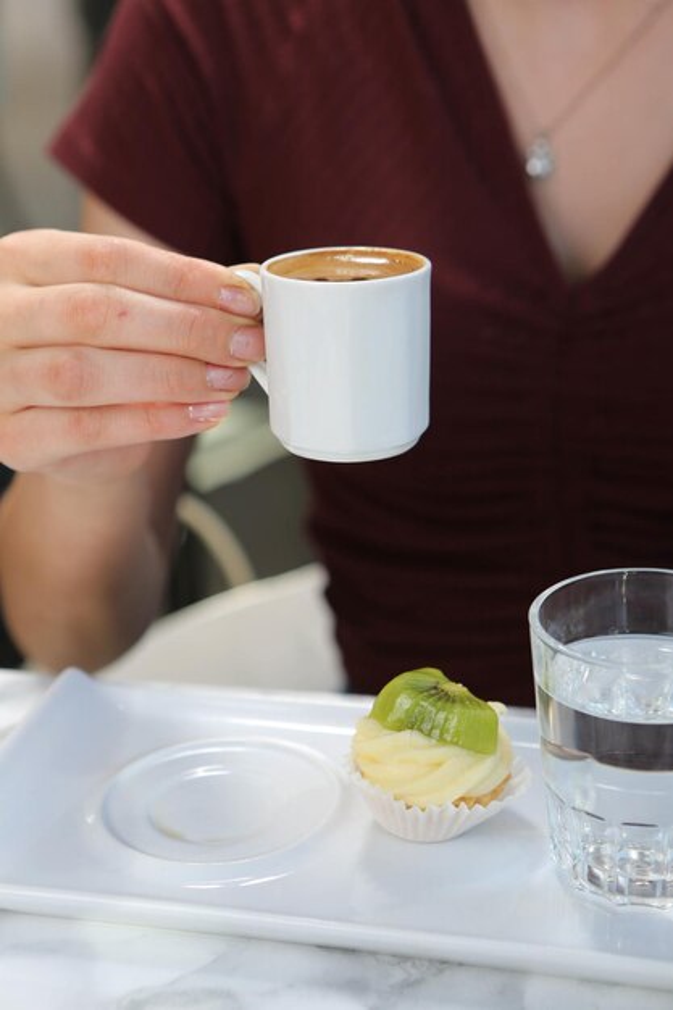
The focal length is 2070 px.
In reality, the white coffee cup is 0.058 metres wide.
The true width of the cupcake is 0.054 metres.
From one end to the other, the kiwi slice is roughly 0.040 metres.
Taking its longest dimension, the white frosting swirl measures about 0.051 metres.
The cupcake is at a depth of 0.677 metres.
